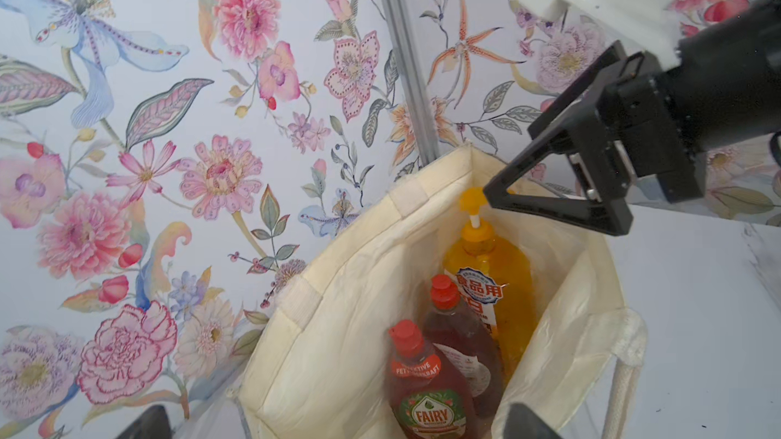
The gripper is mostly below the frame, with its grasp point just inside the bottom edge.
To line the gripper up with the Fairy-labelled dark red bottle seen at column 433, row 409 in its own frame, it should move 104 millimetres right and 267 millimetres down.
